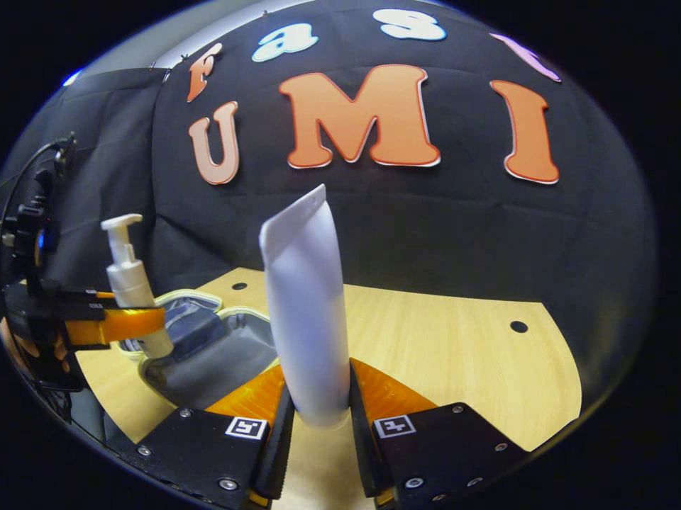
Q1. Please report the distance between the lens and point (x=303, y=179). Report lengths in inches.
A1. Around 20.8 inches.

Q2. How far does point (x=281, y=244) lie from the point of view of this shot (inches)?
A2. About 3.2 inches.

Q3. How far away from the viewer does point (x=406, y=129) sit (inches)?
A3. About 15.3 inches from the camera.

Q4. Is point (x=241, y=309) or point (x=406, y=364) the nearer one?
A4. Should be point (x=406, y=364).

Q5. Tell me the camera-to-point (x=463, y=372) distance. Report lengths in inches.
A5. Estimated at 12.4 inches.

